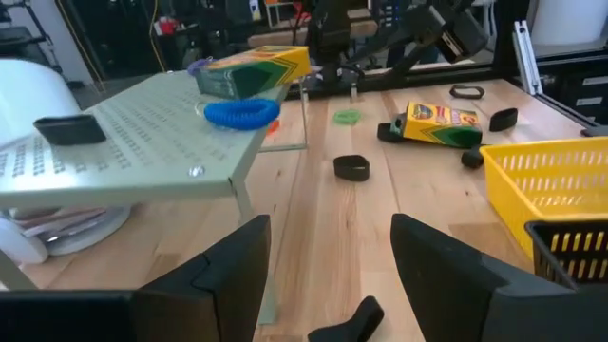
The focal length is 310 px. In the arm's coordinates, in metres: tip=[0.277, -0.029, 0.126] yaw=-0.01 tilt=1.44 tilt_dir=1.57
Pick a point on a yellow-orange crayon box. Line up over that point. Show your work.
Yellow-orange crayon box: at (440, 124)
Going straight down, the gripper lands: below the picture
Error right in the picture ≈ 0.161 m
Error up in the picture ≈ 0.309 m
Picture right, in the arm's axes = (cos(yaw), sin(yaw)) = (cos(-0.01), sin(-0.01)) = (1.000, -0.010)
Picture up, in the arm's axes = (-sin(yaw), cos(yaw)) = (0.010, 1.000)
Move = error right × picture right + error up × picture up = 0.161 × (1.000, -0.010) + 0.309 × (0.010, 1.000) = (0.164, 0.307) m
New position = tip + move = (0.277, -0.029) + (0.164, 0.307) = (0.441, 0.278) m
Length of the move = √(0.164² + 0.307²) = 0.348 m
Lined up before moving (within 0.02 m)? 0.348 ≥ 0.02, so no
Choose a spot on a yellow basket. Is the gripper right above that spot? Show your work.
Yellow basket: at (545, 175)
Going straight down, the gripper lands: below the picture
Error right in the picture ≈ 0.218 m
Error up in the picture ≈ 0.180 m
Picture right, in the arm's axes = (cos(yaw), sin(yaw)) = (cos(-0.01), sin(-0.01)) = (1.000, -0.010)
Picture up, in the arm's axes = (-sin(yaw), cos(yaw)) = (0.010, 1.000)
Move = error right × picture right + error up × picture up = 0.218 × (1.000, -0.010) + 0.180 × (0.010, 1.000) = (0.220, 0.178) m
New position = tip + move = (0.277, -0.029) + (0.220, 0.178) = (0.497, 0.149) m
Length of the move = √(0.220² + 0.178²) = 0.283 m
Lined up (within 0.02 m)? 0.283 ≥ 0.02, so no
